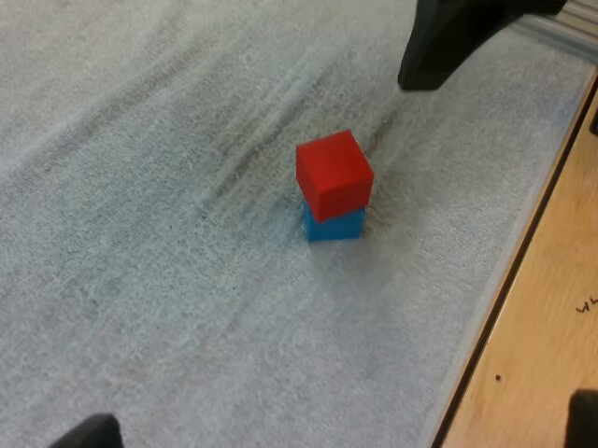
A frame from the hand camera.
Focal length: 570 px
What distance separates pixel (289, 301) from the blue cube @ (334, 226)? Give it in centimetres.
6.8 cm.
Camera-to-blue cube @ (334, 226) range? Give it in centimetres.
44.1 cm.
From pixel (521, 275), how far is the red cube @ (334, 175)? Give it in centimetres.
17.2 cm.
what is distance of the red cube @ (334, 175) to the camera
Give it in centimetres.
38.6 cm.
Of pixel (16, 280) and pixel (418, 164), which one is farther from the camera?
Pixel (418, 164).
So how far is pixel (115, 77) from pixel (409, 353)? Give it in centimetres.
39.9 cm.
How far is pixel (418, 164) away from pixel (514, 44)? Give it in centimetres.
20.5 cm.
